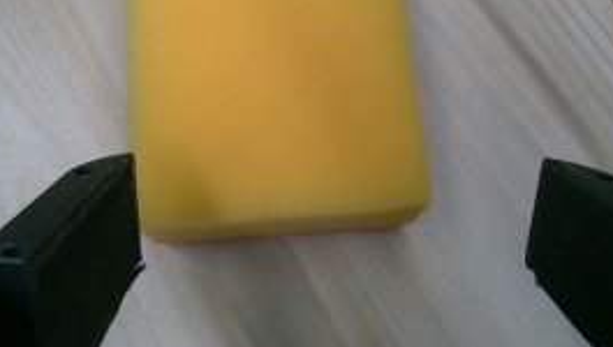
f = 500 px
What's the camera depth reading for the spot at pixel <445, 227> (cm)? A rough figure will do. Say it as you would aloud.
Fourteen centimetres
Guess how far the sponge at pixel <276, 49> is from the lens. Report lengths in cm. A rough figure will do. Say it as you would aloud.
Twelve centimetres
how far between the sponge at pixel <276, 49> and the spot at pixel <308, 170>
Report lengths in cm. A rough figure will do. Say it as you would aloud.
Three centimetres
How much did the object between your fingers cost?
I can't tell its price from the photo.
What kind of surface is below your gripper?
A pale wood-grain surface
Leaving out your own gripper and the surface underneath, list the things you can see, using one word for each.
Sponge
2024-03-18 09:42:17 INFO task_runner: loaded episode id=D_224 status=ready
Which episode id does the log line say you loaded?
D_224
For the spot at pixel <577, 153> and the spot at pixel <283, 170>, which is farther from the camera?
The spot at pixel <577, 153>
